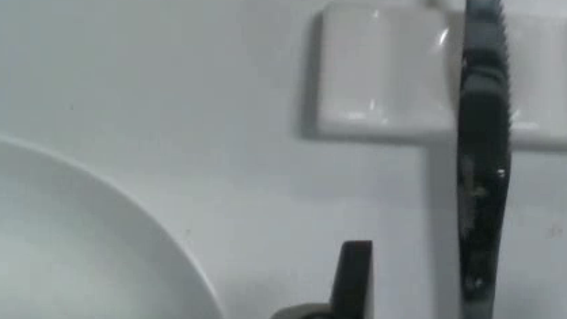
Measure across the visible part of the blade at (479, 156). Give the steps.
Physical size ≈ 1.7 cm
Endpoints: (456, 156), (510, 156)
Apparent size = 510 - 456 = 54 px
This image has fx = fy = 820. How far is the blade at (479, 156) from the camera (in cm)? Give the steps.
Distance from the camera = focal length · physical size / apparent size = 820 · 1.7 / 54 = 25.8 cm
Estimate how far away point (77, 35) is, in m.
0.262
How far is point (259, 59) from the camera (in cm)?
26.7
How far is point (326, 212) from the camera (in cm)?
26.3
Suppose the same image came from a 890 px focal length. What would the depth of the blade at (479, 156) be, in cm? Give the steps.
Distance from the camera = focal length · physical size / apparent size = 890 · 1.7 / 54 = 28.0 cm
